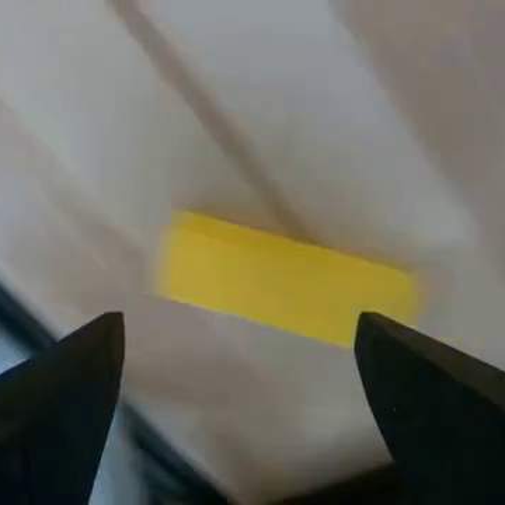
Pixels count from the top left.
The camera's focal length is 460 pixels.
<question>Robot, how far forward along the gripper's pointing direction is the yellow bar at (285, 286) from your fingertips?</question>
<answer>Around 3.6cm forward.</answer>
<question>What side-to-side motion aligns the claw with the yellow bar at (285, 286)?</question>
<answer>Around 1.7cm to the right.</answer>
